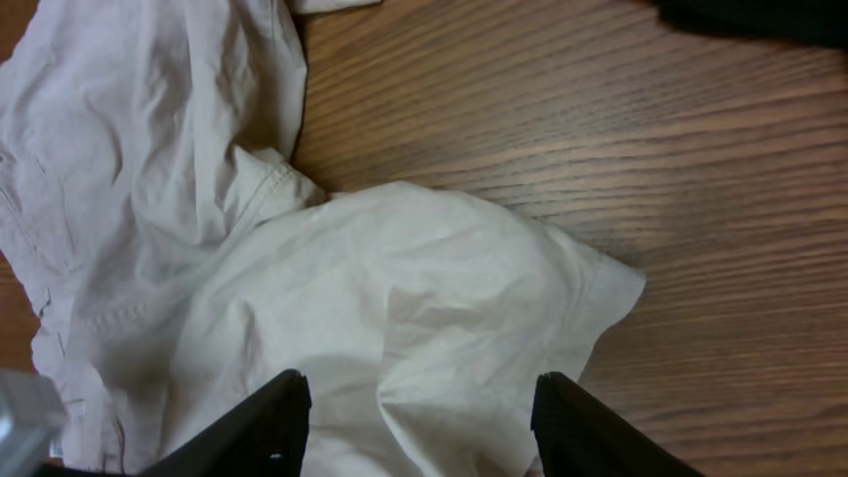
<question>which way do i move the gripper sideways to line up with the black garment located at x=808, y=21?</question>
<answer>right</answer>
<question>Relative to the gripper, is the cloth located at x=213, y=277 positioned on the left or the right in this image?</question>
<answer>left</answer>
<question>If the gripper has to get away from the black garment located at x=808, y=21, which way should it move vertically in the image, down or up?</question>
<answer>down</answer>
<question>Would the fingertips overshoot the level of the cloth located at x=213, y=277 were the gripper moved 50 centimeters forward along its axis? Write 1 for yes and 0 for no.</question>
<answer>1</answer>
<question>Which way in the image, up or down, should the robot move the cloth located at x=213, y=277 to put it at the black garment located at x=808, y=21?</question>
<answer>up</answer>
<question>If the gripper were moved 40 centimeters forward, would its fingertips pass beyond the black garment located at x=808, y=21? Write 1 for yes and 0 for no.</question>
<answer>1</answer>
